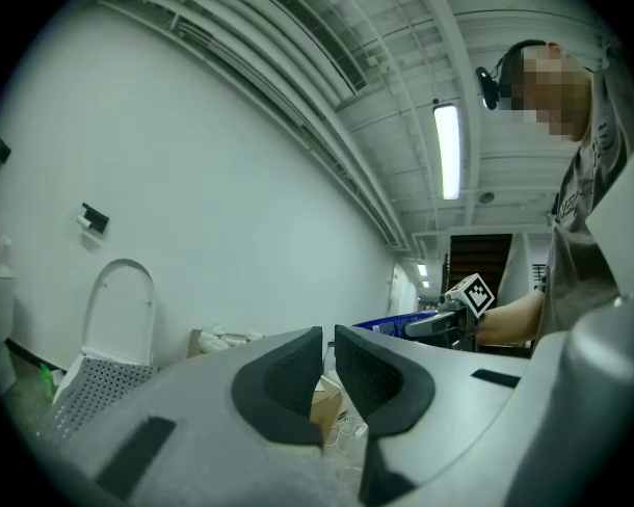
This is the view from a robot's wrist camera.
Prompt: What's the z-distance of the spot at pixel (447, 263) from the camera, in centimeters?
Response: Around 322.0 centimeters.

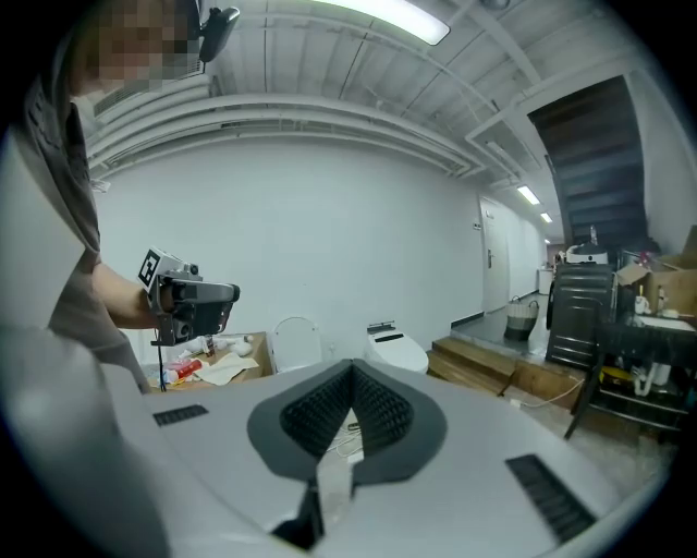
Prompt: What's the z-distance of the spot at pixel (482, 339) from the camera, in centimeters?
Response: Around 152.9 centimeters.

